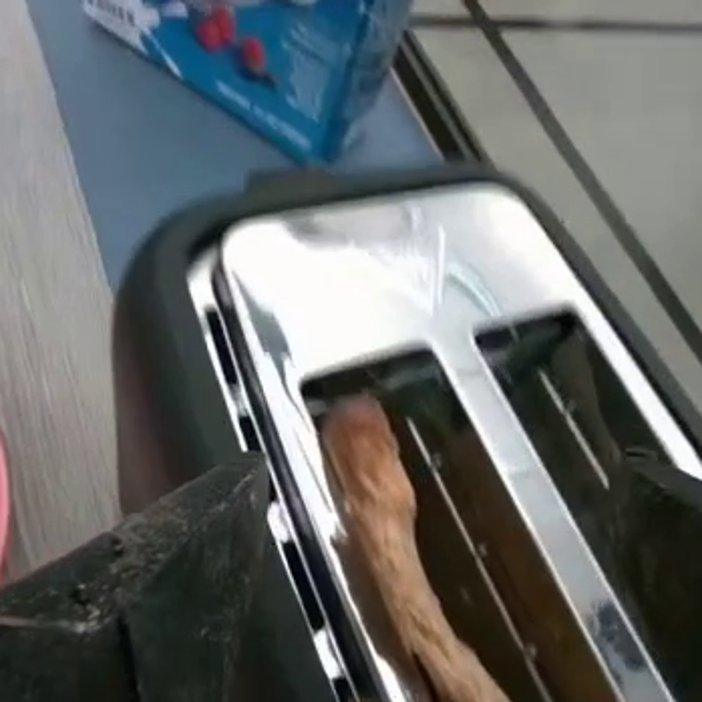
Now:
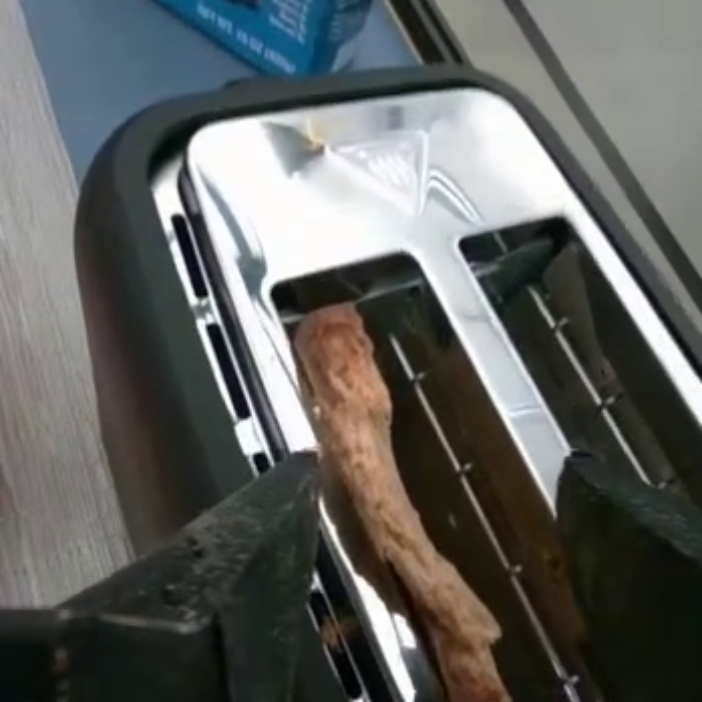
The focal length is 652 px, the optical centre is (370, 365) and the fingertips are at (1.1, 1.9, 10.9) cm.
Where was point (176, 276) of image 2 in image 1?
[209, 365]
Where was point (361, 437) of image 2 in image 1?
[388, 533]
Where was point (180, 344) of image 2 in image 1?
[212, 429]
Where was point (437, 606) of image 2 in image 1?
[461, 699]
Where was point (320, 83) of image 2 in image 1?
[344, 180]
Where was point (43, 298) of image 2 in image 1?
[66, 368]
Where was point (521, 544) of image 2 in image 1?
[534, 622]
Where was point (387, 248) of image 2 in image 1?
[407, 337]
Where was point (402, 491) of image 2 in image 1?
[426, 584]
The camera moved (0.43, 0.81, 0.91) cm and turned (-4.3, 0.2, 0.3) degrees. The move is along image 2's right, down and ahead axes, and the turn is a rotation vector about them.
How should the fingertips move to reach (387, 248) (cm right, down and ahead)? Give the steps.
Match in image 1: (407, 337)
Lens distortion: small
With the camera's turn undone = (407, 337) rotated by (4.3, -0.2, -0.3) degrees = (405, 288)
Parallax in y = 288 − 248 = 40 px
Pixels from centre = 288 − 365 = -77 px
Depth = (focal length × move down − pixels from centre × move ahead) ÷ parallax = (652 × 0.81 − (-77) × 0.91) ÷ 40 = (528.12 − (-70.07)) ÷ 40 = 598.19 ÷ 40 = 15.0 cm
Right of the camera = (x − centre x) × depth ÷ focal length = (387 − 370) × 15.0 ÷ 652 = 0.4 cm
Down from the camera = (y − centre y) × depth ÷ focal length = (248 − 365) × 15.0 ÷ 652 = -2.7 cm
Offset = (right, down, depth) − fingertips = (0.4, -2.7, 15.0) − (1.1, 1.9, 10.9) = (-0.7, -4.6, 4.1) cm
Between the fingers? no
